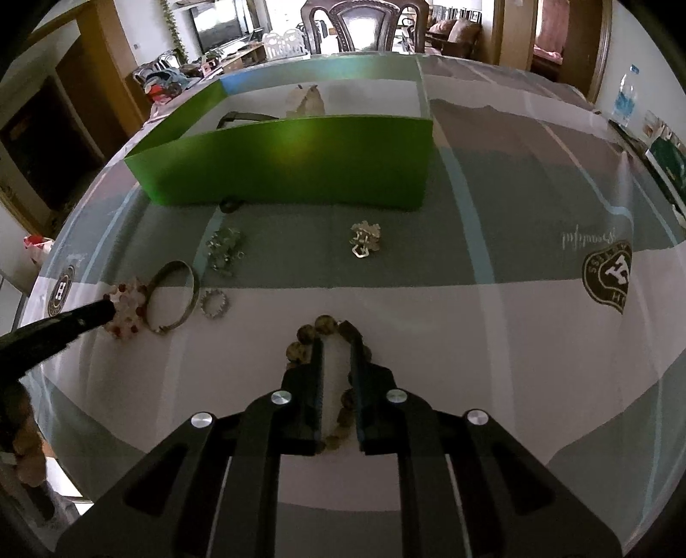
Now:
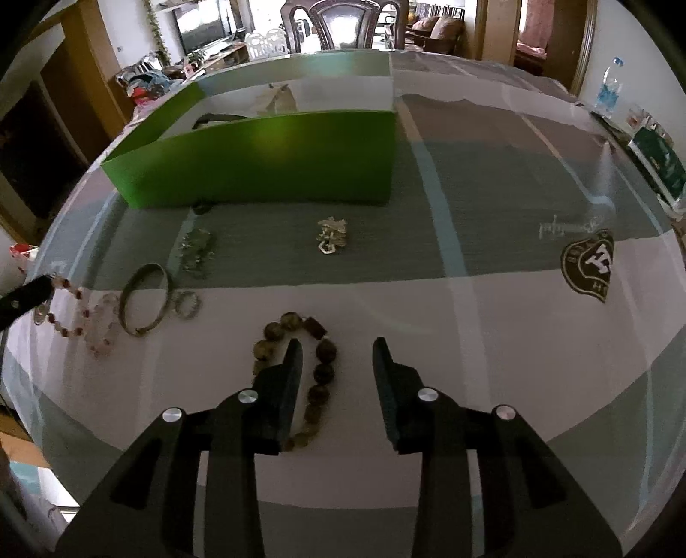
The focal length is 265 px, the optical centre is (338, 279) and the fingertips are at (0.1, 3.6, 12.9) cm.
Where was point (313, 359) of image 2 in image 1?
[348, 362]
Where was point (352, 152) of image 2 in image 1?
[387, 158]
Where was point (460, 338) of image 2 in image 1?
[487, 345]
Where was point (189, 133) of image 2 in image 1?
[215, 131]
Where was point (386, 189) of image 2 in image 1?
[419, 195]
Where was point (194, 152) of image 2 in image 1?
[221, 150]
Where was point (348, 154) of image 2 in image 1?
[383, 159]
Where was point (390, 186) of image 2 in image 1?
[423, 192]
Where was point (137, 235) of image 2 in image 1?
[161, 231]
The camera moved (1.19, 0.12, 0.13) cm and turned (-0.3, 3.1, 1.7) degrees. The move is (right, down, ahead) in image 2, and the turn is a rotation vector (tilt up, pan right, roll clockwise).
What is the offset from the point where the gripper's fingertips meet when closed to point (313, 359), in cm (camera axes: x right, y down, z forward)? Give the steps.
In image 1: (348, 362)
Lens distortion: small
Corrected for the turn = (348, 362) rotated by (0.3, -3.1, -1.7) degrees = (336, 360)
Parallax in x = 336 - 313 = 23 px
Pixels from centre = 336 - 338 = -2 px
Depth = (focal length * move right - pixels from centre * move ahead) / parallax = (265 * 1.19 - (-2) * 0.13) / 23 = (315.35 - (-0.26)) / 23 = 315.61 / 23 = 13.7 cm
Right of the camera ≈ -1.3 cm
Down from the camera ≈ 4.3 cm
From the fingertips = (right, down, depth) - fingertips = (-1.3, 4.3, 13.7) - (0.1, 3.6, 12.9) = (-1.4, 0.7, 0.8) cm
Between the fingers? maybe
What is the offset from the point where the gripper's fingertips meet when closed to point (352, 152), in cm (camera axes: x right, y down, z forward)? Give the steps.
In image 1: (387, 158)
Lens distortion: too large to triangulate
Estimated depth ≈ 15.1 cm
Right of the camera ≈ 0.9 cm
Down from the camera ≈ -7.8 cm
From the fingertips = (right, down, depth) - fingertips = (0.9, -7.8, 15.1) - (0.1, 3.6, 12.9) = (0.8, -11.4, 2.2) cm
Between the fingers? no
